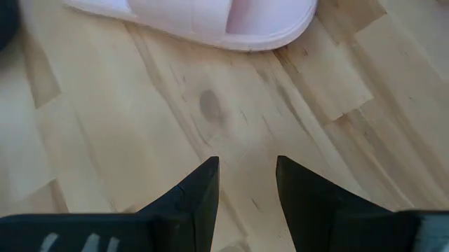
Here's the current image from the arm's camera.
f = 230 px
How far in front of the tool tip does the pink slide sit along the gripper's pointing direction, ignoring sideways offset? Answer: Something like 4.9 in.
What's the left-right and up-down distance between where the gripper is pointing and the pink slide? Answer: Move 0.3 in to the left and 2.8 in up to align with the pink slide.
